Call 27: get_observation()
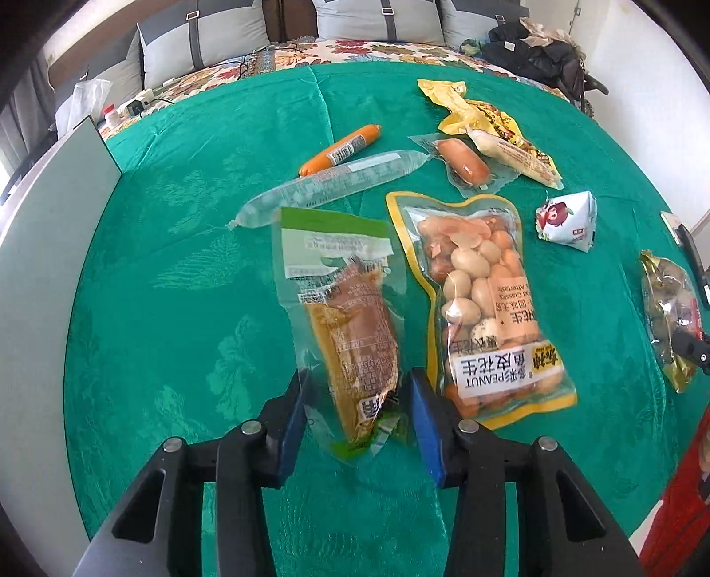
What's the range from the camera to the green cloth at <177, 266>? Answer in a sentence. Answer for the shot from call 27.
The depth of the green cloth at <177, 266> is 155 millimetres.
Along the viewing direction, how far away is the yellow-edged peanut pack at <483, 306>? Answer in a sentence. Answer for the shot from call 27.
The yellow-edged peanut pack at <483, 306> appears at a camera distance of 117 millimetres.
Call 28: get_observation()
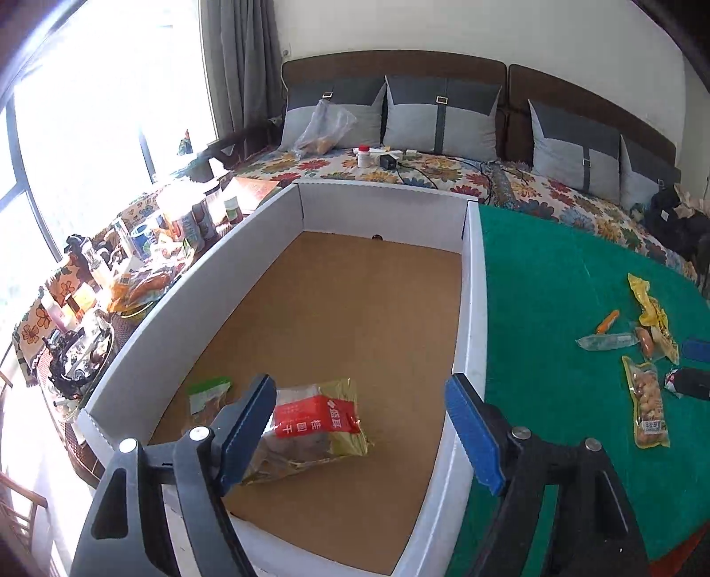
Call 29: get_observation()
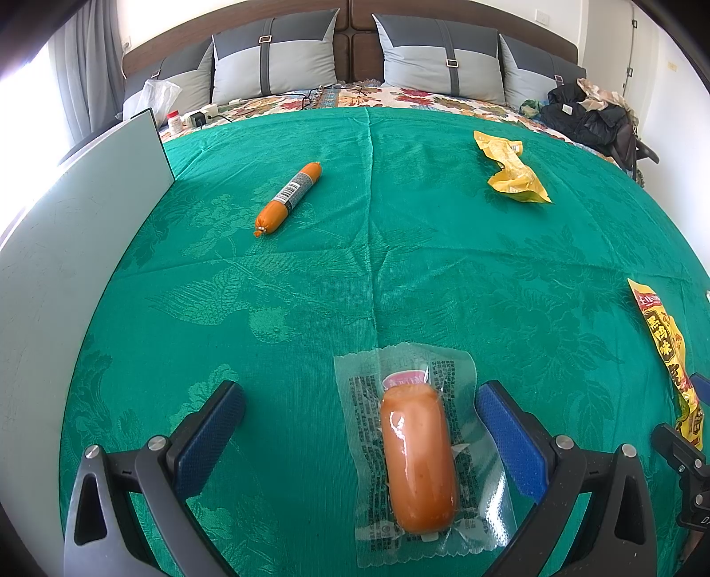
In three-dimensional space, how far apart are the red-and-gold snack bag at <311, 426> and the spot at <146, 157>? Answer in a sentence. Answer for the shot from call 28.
The real-world distance between the red-and-gold snack bag at <311, 426> and the spot at <146, 157> is approximately 1714 millimetres.
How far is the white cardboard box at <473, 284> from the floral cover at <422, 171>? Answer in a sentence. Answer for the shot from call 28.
Between the white cardboard box at <473, 284> and the floral cover at <422, 171>, the distance is 861 millimetres.
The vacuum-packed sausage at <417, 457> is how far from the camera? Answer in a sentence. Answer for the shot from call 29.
The scene depth at the vacuum-packed sausage at <417, 457> is 77 millimetres.
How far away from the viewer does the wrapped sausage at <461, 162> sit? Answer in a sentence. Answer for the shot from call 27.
The distance from the camera to the wrapped sausage at <461, 162> is 182 millimetres.
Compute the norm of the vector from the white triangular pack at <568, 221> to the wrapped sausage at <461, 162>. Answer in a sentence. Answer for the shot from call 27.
The actual distance between the white triangular pack at <568, 221> and the wrapped sausage at <461, 162> is close to 95 millimetres.
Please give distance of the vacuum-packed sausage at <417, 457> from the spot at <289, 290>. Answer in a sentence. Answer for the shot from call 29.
The straight-line distance between the vacuum-packed sausage at <417, 457> and the spot at <289, 290> is 106 millimetres.
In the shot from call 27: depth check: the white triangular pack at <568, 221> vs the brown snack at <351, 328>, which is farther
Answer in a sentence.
Measured from the camera, the farther of the white triangular pack at <568, 221> and the brown snack at <351, 328> is the white triangular pack.
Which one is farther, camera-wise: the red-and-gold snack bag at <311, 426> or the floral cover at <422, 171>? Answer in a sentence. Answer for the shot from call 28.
Checking the red-and-gold snack bag at <311, 426> against the floral cover at <422, 171>, the farther from the camera turns out to be the floral cover.
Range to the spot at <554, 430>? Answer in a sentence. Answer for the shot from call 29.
The spot at <554, 430> appears at a camera distance of 95 millimetres.
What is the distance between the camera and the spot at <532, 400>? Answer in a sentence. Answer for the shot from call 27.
The camera is separated from the spot at <532, 400> by 107 millimetres.
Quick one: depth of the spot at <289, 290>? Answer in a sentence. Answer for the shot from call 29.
Looking through the camera, the spot at <289, 290> is about 146 millimetres away.
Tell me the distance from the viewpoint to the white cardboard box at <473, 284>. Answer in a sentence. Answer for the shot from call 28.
The camera sees the white cardboard box at <473, 284> at a depth of 236 millimetres.
